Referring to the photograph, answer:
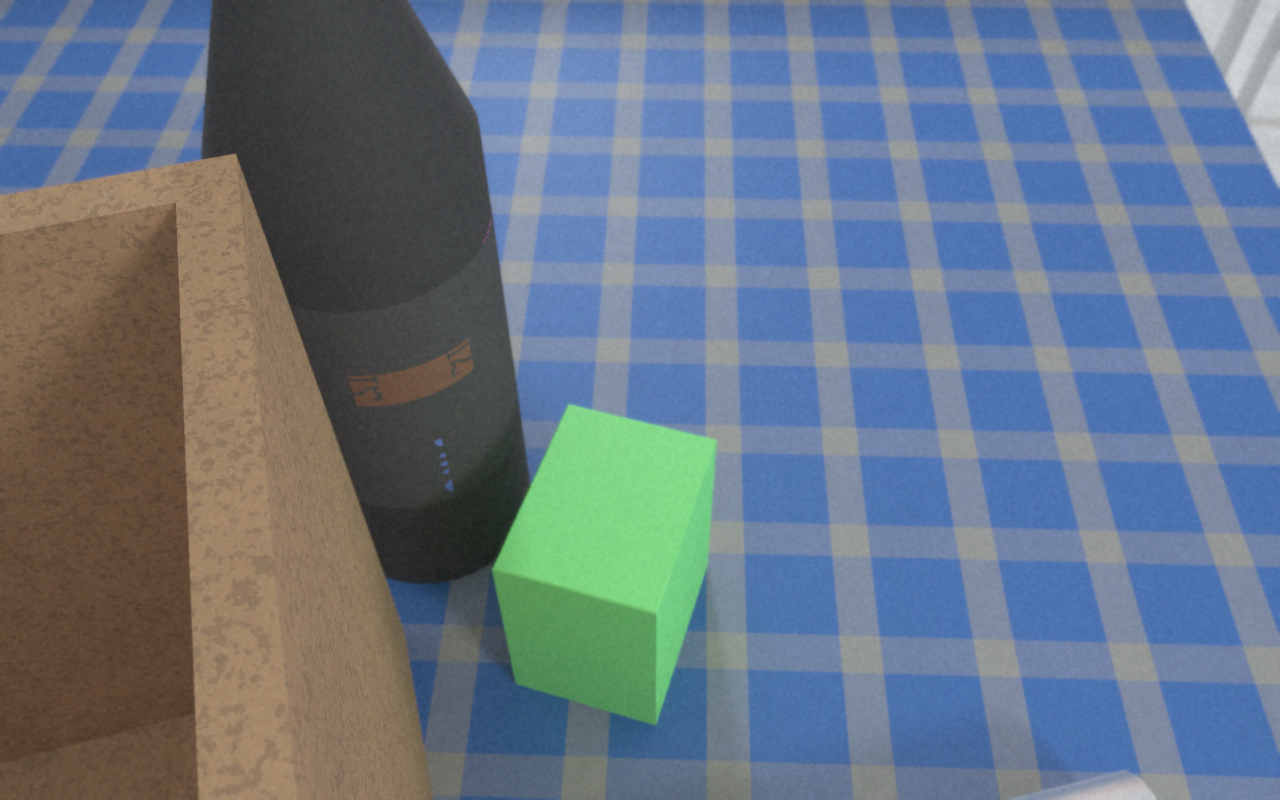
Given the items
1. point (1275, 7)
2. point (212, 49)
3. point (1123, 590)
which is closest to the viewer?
point (212, 49)

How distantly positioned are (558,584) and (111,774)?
0.135 meters

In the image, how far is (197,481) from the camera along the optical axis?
0.148 metres

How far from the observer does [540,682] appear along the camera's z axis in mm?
306

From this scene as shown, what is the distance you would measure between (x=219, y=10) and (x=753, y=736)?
21.6 centimetres

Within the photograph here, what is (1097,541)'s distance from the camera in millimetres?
341

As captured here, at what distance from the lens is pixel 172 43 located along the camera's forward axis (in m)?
0.514

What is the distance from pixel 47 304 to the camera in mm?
192

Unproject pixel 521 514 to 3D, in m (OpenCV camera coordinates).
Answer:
(-0.029, 0.028, 0.275)

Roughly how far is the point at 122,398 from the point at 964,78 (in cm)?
39.4

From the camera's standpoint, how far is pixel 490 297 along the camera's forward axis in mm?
271

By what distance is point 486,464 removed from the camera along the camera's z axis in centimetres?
30.4

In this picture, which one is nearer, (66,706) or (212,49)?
(212,49)

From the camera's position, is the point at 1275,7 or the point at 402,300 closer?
the point at 402,300

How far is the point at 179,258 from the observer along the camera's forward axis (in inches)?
6.91

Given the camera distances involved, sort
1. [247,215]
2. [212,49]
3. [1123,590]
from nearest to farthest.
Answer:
[247,215] < [212,49] < [1123,590]

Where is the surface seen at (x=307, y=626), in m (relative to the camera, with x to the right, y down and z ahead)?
(-0.046, 0.031, 0.155)

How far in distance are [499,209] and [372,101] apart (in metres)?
0.223

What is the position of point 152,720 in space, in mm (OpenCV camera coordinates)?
(-130, 86, 301)

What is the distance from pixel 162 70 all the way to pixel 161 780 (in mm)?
333

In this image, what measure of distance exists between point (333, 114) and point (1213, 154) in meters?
0.381

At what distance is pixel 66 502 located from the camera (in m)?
0.229
